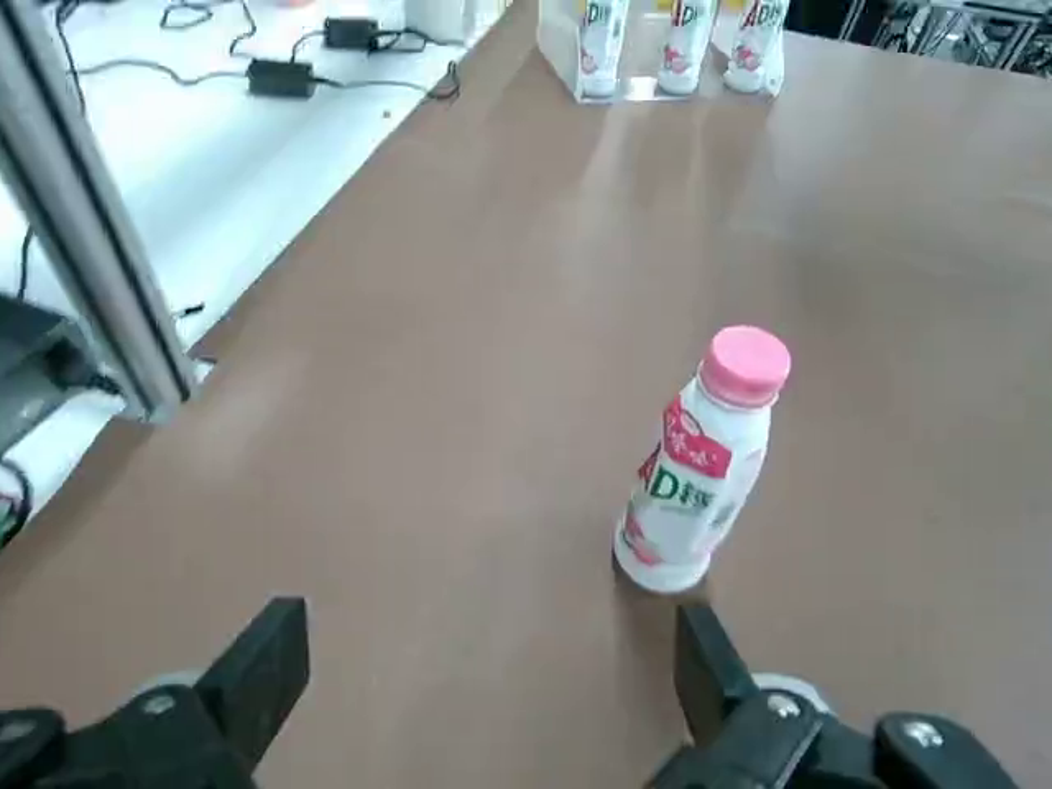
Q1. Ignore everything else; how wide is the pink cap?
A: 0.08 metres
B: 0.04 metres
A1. B

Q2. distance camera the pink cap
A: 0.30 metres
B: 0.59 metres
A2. A

